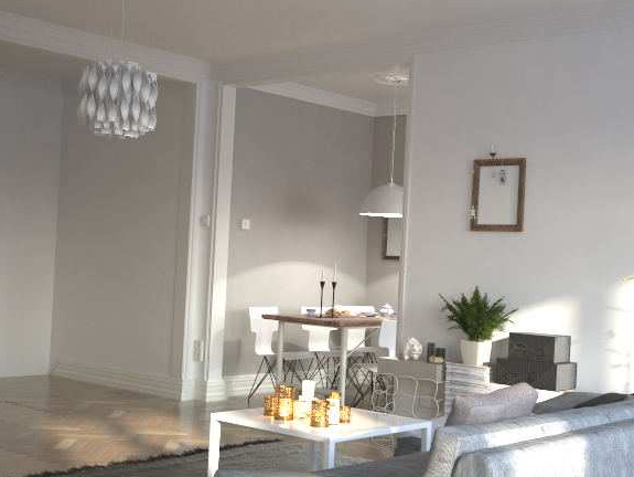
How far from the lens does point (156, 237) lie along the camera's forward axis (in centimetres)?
847

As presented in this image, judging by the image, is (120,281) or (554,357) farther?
(120,281)

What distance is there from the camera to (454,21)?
20.7 feet

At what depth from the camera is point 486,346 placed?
606cm

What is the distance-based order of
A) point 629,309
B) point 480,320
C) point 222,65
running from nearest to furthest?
1. point 629,309
2. point 480,320
3. point 222,65

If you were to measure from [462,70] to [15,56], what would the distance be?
401 cm

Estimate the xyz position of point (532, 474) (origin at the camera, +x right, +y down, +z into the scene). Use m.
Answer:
(0.61, 0.67, 2.73)

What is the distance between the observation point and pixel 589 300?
5781mm

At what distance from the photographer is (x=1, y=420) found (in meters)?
6.86

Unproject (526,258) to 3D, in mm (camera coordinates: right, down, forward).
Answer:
(1322, 128, 6095)

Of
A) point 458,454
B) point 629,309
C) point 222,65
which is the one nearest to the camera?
point 458,454

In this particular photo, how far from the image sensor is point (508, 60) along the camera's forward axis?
6.26 m

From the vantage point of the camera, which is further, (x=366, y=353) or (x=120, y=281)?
(x=366, y=353)

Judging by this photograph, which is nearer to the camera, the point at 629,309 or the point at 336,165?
the point at 629,309

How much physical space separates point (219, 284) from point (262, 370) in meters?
1.04

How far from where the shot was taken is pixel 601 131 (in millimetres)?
5785

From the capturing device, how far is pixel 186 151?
823 cm

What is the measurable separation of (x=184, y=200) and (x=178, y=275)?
0.63 metres

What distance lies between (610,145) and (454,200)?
1.16 metres

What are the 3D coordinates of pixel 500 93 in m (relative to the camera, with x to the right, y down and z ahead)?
(1.19, -0.94, 6.30)

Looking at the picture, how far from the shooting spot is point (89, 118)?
14.9 feet

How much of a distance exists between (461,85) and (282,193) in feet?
9.17

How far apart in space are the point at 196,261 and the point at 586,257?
3552 millimetres
